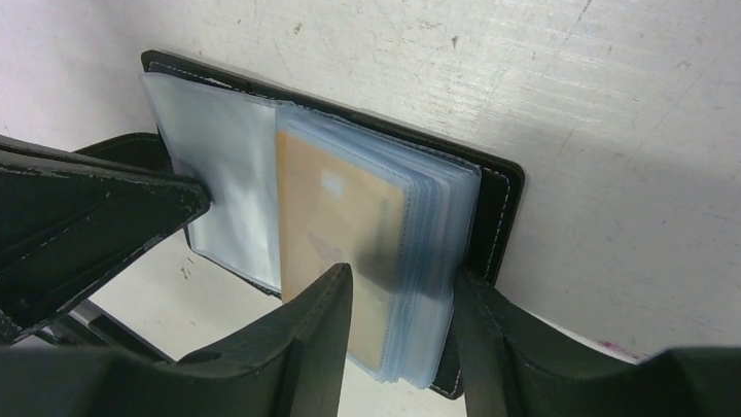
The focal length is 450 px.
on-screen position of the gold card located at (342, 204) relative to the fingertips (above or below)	above
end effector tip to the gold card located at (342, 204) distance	0.030 m
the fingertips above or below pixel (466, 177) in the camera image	below
